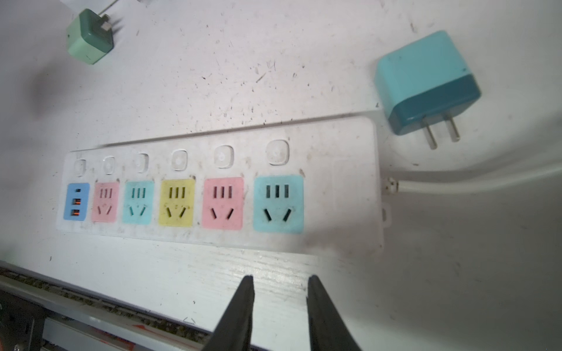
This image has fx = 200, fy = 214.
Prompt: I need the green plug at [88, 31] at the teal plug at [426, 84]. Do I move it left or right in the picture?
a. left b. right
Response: b

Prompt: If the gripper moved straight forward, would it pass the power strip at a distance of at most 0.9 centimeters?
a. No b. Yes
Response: a

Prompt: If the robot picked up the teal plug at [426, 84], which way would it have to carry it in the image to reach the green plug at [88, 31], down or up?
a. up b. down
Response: a

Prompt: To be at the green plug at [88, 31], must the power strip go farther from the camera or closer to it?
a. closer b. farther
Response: b

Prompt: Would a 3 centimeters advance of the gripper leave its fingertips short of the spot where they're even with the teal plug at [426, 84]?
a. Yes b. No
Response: a

